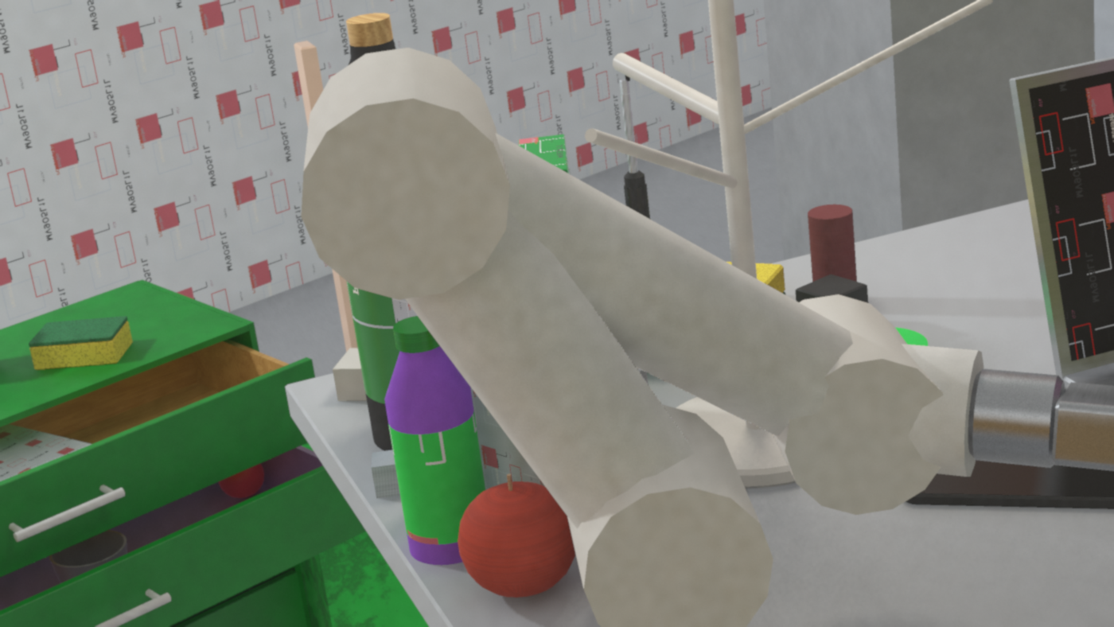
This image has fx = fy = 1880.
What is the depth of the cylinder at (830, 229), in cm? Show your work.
True size ≈ 5.6 cm
Edges: (829, 204), (834, 274)
Size in pixels = √((834 - 829)² + (274 - 204)²) = 70 px
Distance from the camera = focal length · true size / size in pixels = 1880 · 5.6 / 70 = 150.4 cm
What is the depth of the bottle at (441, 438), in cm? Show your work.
True size ≈ 5.3 cm
Edges: (392, 446), (476, 433)
Size in pixels = √((476 - 392)² + (446 - 433)²) = 85 px
Distance from the camera = focal length · true size / size in pixels = 1880 · 5.3 / 85 = 117.2 cm
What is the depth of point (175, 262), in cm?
420.7
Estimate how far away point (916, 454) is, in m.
1.005
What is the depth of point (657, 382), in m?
1.426
